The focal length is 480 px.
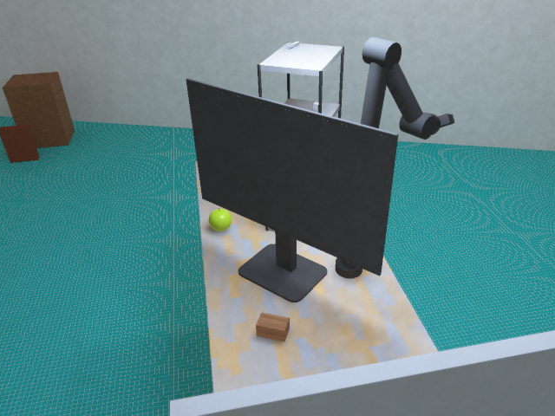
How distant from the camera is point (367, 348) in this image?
1.138 meters

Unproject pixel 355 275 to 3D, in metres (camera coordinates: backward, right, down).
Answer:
(-1.336, 0.219, 0.189)

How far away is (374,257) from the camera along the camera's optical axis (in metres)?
1.121

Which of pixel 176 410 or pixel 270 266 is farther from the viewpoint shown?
pixel 270 266

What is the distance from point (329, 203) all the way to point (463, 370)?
0.698 metres

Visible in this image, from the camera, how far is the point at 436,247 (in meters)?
2.741

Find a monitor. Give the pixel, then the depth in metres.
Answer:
(294, 182), 1.171 metres

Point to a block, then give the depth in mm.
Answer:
[272,327], 1152 mm

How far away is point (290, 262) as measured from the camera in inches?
52.76

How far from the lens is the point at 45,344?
223.5 cm

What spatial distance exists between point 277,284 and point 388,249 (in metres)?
1.561

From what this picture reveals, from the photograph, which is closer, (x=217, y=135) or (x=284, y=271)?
(x=217, y=135)

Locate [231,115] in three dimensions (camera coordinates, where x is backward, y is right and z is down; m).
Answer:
(-1.202, -0.116, -0.232)

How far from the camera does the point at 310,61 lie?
126.2 centimetres

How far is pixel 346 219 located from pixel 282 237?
25.0cm

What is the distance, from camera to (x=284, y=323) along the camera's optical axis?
1160mm

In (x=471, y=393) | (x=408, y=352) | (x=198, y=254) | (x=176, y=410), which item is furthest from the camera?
(x=198, y=254)

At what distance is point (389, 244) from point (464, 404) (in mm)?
2331

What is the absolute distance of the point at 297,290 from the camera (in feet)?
4.257
